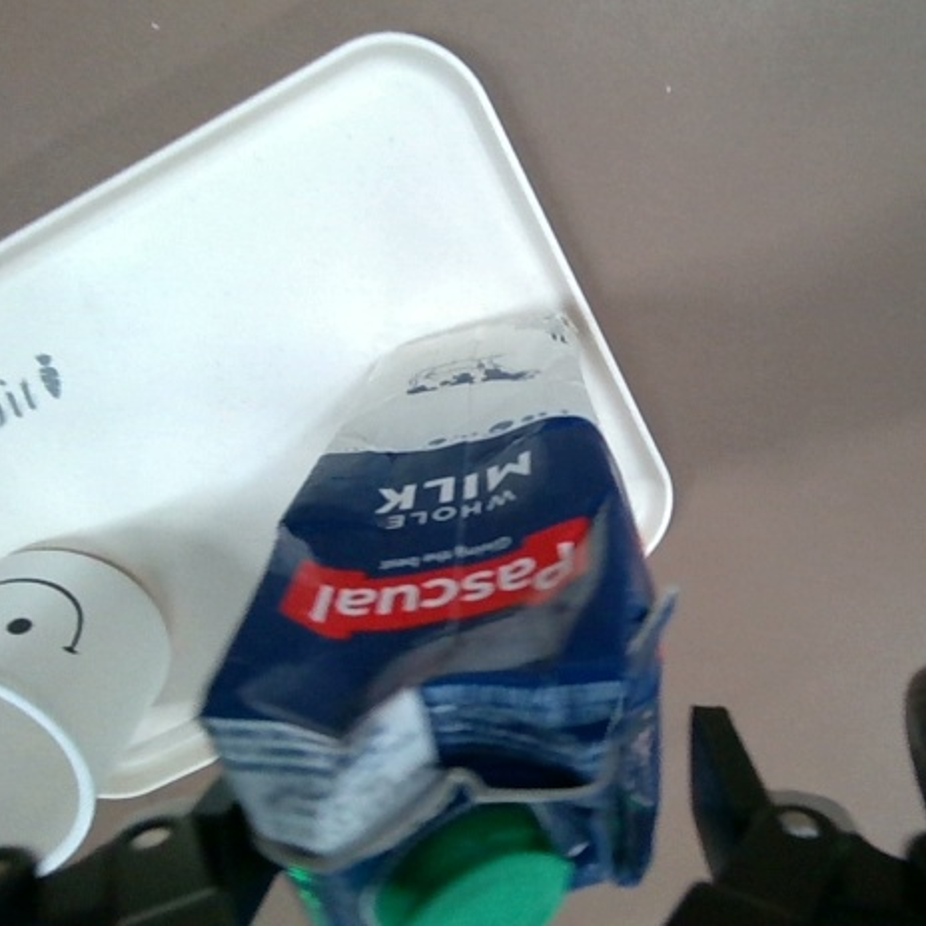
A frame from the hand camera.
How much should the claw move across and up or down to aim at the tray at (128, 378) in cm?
left by 14.4 centimeters, up by 7.2 centimeters
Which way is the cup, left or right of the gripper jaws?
left
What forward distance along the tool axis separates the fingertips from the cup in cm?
around 8.1 centimeters
